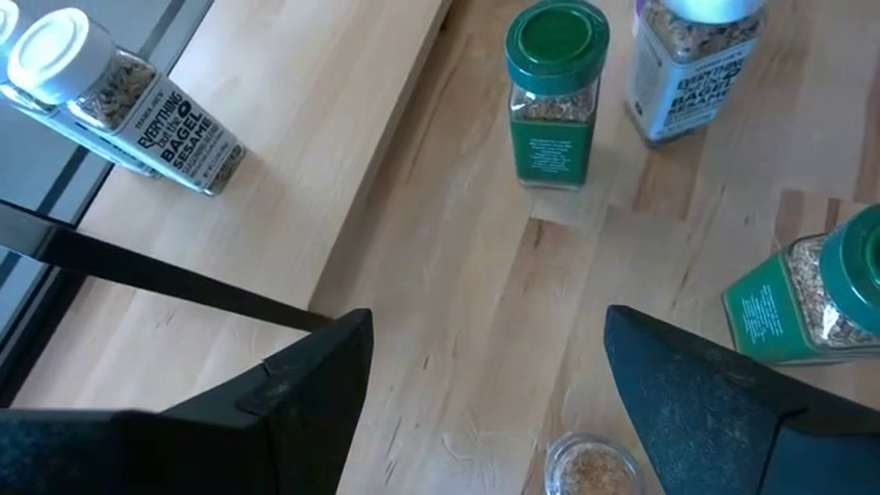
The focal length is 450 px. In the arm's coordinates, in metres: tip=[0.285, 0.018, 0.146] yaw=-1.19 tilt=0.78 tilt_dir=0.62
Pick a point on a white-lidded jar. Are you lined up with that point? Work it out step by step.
White-lidded jar: pixel (72, 68)
Spot straight below the gripper: (524, 391)
Gap right in the image ≈ -0.176 m
Gap up in the image ≈ 0.124 m
Image right, in the arm's axes = (cos(yaw), sin(yaw)) = (cos(-1.19), sin(-1.19)) = (0.372, -0.928)
Image up, in the arm's axes = (-sin(yaw), cos(yaw)) = (0.928, 0.372)
Move = gap right × image right + gap up × image up = -0.176 × (0.372, -0.928) + 0.124 × (0.928, 0.372) = (0.050, 0.209) m
Target = tip + move = (0.285, 0.018) + (0.050, 0.209) = (0.335, 0.227) m
Length of the move = √(0.050² + 0.209²) = 0.215 m
Lined up (within 0.02 m)? 0.215 ≥ 0.02, so no
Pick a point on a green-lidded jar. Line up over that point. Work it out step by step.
Green-lidded jar: pixel (560, 32)
Spot straight below the gripper: (524, 391)
Gap right in the image ≈ 0.033 m
Gap up in the image ≈ 0.136 m
Image right, in the arm's axes = (cos(yaw), sin(yaw)) = (cos(-1.19), sin(-1.19)) = (0.372, -0.928)
Image up, in the arm's axes = (-sin(yaw), cos(yaw)) = (0.928, 0.372)
Move = gap right × image right + gap up × image up = 0.033 × (0.372, -0.928) + 0.136 × (0.928, 0.372) = (0.138, 0.020) m
Target = tip + move = (0.285, 0.018) + (0.138, 0.020) = (0.423, 0.038) m
Length of the move = √(0.138² + 0.020²) = 0.139 m
Lined up to begin with (within 0.02 m)? 0.139 ≥ 0.02, so no
